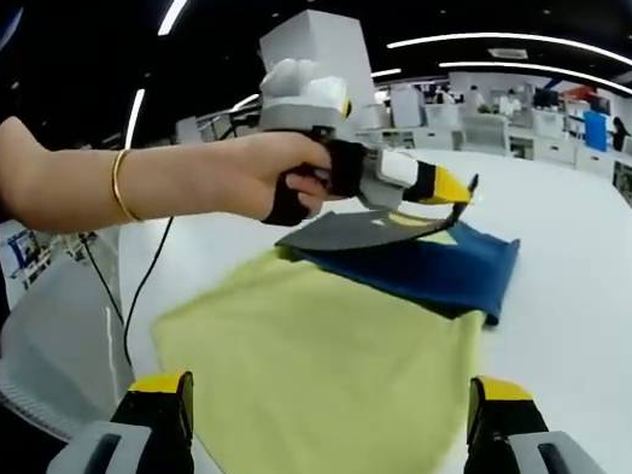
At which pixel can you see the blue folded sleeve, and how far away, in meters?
(432, 269), 0.274 meters

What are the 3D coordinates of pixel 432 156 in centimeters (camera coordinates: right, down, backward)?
(43.7, -31.7, -87.2)

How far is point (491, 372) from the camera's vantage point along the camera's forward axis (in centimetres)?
14.5

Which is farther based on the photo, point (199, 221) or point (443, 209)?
point (199, 221)

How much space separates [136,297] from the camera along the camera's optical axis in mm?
388

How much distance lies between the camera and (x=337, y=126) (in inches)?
6.92

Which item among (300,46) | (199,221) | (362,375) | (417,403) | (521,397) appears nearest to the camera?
(521,397)

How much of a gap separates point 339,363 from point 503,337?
0.151 metres

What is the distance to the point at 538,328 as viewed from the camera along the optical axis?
159 mm

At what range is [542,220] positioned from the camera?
1.043 ft

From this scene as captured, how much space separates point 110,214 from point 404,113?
267.7 centimetres

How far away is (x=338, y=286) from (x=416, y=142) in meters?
2.390

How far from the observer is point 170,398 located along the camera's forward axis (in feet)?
0.227

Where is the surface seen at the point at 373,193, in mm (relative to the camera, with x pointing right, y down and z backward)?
(42, -33, -185)

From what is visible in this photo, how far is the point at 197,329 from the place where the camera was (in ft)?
0.896

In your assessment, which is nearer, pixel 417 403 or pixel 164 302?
pixel 417 403

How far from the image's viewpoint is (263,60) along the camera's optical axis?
3.070 metres

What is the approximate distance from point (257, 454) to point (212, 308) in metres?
0.208
